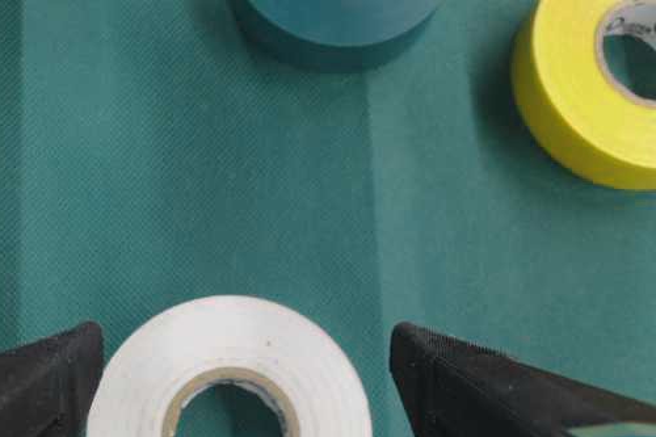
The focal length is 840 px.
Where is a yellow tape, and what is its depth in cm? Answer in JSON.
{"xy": [596, 127], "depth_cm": 24.1}
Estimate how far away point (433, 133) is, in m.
0.259
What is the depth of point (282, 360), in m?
0.225
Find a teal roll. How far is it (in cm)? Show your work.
Position in the image: (328, 36)
Edge pixels: (248, 36), (417, 36)
Size in pixels = 417 - 248 = 169 px
True size ≈ 5.1 cm
Depth = focal length · true size / size in pixels = 840 · 5.1 / 169 = 25.3 cm
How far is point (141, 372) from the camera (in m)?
0.221
